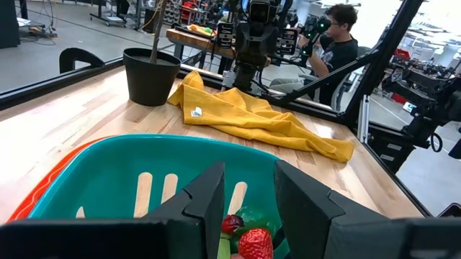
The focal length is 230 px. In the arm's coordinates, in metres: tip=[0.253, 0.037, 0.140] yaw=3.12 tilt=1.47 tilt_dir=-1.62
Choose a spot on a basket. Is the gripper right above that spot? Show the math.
Basket: at (130, 171)
Going straight down, the gripper lands: below the picture
Error right in the picture ≈ -0.089 m
Error up in the picture ≈ 0.101 m
Picture right, in the arm's axes = (cos(yaw), sin(yaw)) = (cos(3.12), sin(3.12)) = (-1.000, 0.022)
Picture up, in the arm's axes = (-sin(yaw), cos(yaw)) = (-0.022, -1.000)
Move = error right × picture right + error up × picture up = -0.089 × (-1.000, 0.022) + 0.101 × (-0.022, -1.000) = (0.087, -0.103) m
New position = tip + move = (0.253, 0.037) + (0.087, -0.103) = (0.340, -0.066) m
Length of the move = √(0.087² + (-0.103)²) = 0.135 m
Lined up (within 0.02 m)? 0.135 ≥ 0.02, so no
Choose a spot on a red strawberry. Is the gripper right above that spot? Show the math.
Red strawberry: at (255, 243)
Going straight down, the gripper lands: below the picture
Error right in the picture ≈ 0.039 m
Error up in the picture ≈ 0.050 m
Picture right, in the arm's axes = (cos(yaw), sin(yaw)) = (cos(3.12), sin(3.12)) = (-1.000, 0.022)
Picture up, in the arm's axes = (-sin(yaw), cos(yaw)) = (-0.022, -1.000)
Move = error right × picture right + error up × picture up = 0.039 × (-1.000, 0.022) + 0.050 × (-0.022, -1.000) = (-0.040, -0.049) m
New position = tip + move = (0.253, 0.037) + (-0.040, -0.049) = (0.213, -0.012) m
Length of the move = √((-0.040)² + (-0.049)²) = 0.063 m
Lined up (within 0.02 m)? 0.063 ≥ 0.02, so no
